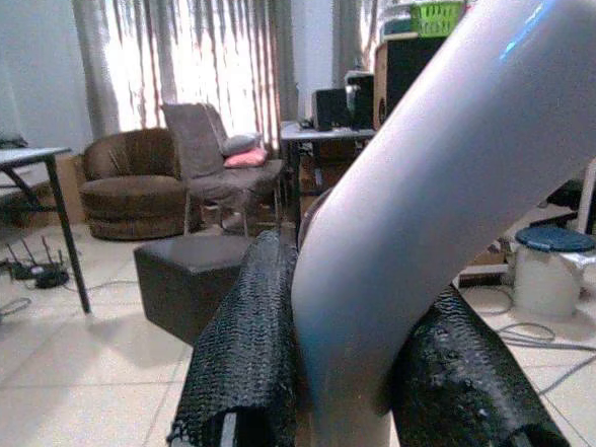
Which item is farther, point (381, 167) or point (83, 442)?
point (83, 442)

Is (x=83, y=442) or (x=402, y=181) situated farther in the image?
(x=83, y=442)

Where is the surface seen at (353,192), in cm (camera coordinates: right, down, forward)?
(0.9, -0.5, 6.5)

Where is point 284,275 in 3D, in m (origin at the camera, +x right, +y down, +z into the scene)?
(-0.002, 0.010, 0.078)

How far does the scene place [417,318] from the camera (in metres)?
0.06

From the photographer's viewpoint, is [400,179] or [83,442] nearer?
[400,179]

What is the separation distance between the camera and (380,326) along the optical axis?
63 mm

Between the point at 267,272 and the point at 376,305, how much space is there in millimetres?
24

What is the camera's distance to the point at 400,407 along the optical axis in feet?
0.22

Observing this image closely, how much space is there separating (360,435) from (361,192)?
4.5 cm

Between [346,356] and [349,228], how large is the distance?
2.1 centimetres

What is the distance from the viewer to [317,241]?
0.07 metres

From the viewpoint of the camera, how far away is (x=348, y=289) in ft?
0.20

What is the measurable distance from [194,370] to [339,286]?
2.5cm

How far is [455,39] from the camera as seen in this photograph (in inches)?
2.57

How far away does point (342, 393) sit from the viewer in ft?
0.23

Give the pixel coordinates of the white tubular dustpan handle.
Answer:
(427, 188)

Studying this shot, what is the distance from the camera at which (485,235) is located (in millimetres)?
62
